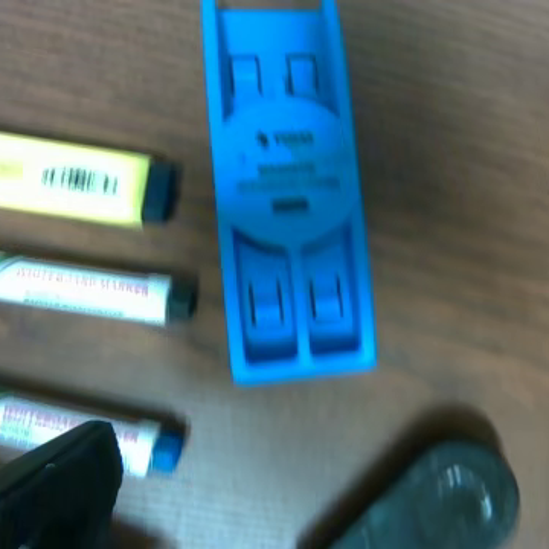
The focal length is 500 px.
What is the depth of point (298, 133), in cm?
17.5
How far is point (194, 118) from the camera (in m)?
0.197
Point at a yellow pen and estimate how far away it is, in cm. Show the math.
Pixel: (26, 173)
Endpoints: (6, 207), (17, 135)
Size in the image = √((17 - 6)² + (207 - 135)²) = 73 px
True size ≈ 2.6 cm
Distance from the camera = focal length × true size / size in the image = 500 × 2.6 / 73 = 17.8 cm
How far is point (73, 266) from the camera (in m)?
0.175
